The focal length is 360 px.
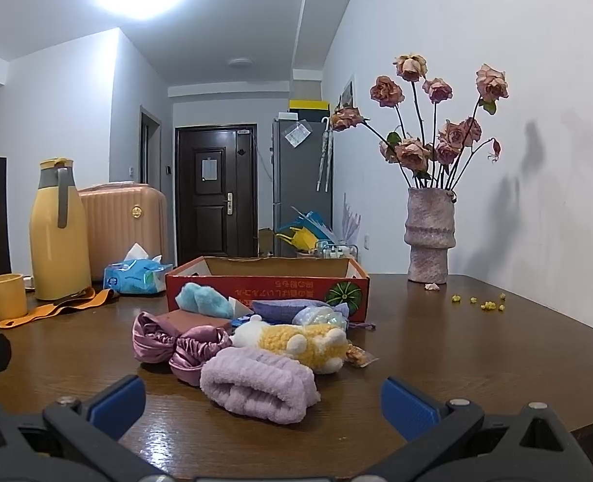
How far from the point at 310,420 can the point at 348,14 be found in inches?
115.14

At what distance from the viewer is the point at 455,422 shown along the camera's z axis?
7.4 centimetres

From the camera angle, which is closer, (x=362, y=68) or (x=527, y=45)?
(x=527, y=45)

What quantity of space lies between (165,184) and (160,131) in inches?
28.95

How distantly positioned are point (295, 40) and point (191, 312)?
3681 millimetres

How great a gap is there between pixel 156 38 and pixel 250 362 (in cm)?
381.9

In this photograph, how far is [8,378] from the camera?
11.90 inches

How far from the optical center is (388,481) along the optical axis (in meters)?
0.05

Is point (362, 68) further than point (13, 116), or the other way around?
point (13, 116)

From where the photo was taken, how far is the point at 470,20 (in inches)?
35.21

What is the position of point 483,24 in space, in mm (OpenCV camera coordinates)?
(556, -657, 828)

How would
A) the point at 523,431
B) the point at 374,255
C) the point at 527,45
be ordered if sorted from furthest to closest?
1. the point at 374,255
2. the point at 527,45
3. the point at 523,431

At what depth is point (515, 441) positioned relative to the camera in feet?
0.20

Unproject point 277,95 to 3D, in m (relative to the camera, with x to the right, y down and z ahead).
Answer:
(-0.234, -2.104, 4.933)

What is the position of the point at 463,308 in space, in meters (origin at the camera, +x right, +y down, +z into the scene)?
(0.330, 0.122, 0.653)

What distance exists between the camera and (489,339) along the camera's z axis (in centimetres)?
48.5

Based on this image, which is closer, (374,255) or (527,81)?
(527,81)

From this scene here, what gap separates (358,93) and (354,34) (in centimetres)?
48.3

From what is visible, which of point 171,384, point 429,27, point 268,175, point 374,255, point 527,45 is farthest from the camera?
point 268,175

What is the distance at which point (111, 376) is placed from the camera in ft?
1.14

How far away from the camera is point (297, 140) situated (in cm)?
340.2

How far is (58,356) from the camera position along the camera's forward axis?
0.38m

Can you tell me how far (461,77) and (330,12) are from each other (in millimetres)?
2071
